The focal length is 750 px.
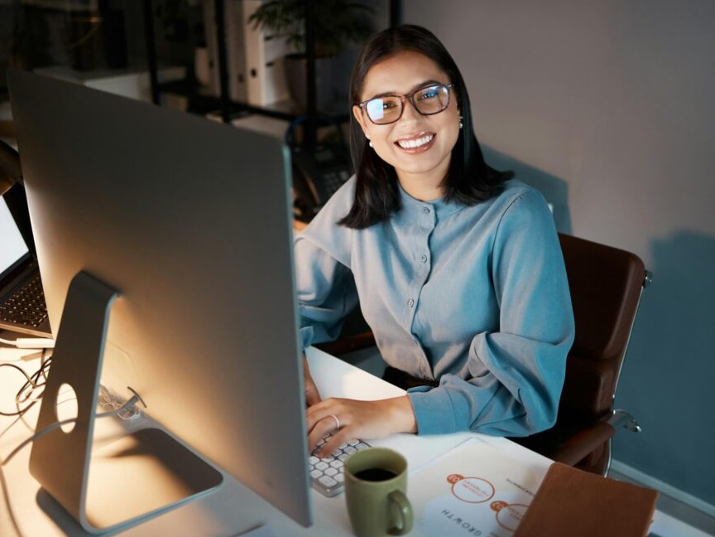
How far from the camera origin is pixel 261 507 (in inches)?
39.8

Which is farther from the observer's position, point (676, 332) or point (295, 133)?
point (295, 133)

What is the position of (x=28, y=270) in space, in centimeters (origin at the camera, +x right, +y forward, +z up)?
(-67, 155, 0)

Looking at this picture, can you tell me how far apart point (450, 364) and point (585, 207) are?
2.98ft

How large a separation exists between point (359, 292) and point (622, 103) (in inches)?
37.9

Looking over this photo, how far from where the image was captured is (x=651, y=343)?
2.10 m

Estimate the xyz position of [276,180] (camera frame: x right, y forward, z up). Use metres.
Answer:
(-0.07, 0.65, 0.08)

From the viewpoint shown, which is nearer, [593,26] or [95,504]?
[95,504]

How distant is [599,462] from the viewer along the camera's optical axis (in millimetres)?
1478

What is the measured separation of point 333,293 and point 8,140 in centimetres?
122

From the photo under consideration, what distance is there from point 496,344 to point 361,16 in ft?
5.18

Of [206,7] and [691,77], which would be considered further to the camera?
[206,7]

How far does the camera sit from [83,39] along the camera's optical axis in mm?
2625

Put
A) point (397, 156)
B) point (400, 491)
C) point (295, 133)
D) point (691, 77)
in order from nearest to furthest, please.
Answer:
point (400, 491), point (397, 156), point (691, 77), point (295, 133)

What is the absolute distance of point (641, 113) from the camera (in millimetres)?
1948

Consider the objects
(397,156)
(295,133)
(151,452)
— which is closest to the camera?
(151,452)

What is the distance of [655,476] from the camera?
222 centimetres

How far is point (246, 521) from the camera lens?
38.8 inches

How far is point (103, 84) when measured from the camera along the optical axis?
2685 mm

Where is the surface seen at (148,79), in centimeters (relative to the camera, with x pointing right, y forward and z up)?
(-78, 282, 70)

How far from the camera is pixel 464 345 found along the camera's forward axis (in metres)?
1.40

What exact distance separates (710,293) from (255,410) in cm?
156

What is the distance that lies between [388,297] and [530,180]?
954 mm
